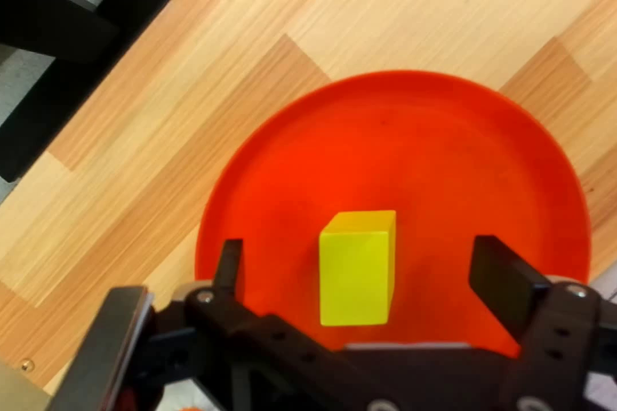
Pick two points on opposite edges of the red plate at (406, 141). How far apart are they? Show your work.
True size ≈ 17.4 cm
Opposite edges: (207, 205), (587, 216)
Size in the image = sqrt((587 - 207)^2 + (216 - 205)^2) = 380 px
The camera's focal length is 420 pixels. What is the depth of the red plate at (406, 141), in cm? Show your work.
Distance from the camera = focal length * true size / size in the image = 420 * 17.4 / 380 = 19.2 cm
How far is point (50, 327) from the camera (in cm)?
22.2
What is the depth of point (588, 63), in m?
0.199
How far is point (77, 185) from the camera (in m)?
0.206
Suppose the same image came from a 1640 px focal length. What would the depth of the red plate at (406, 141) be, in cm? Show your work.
Distance from the camera = focal length * true size / size in the image = 1640 * 17.4 / 380 = 75.1 cm
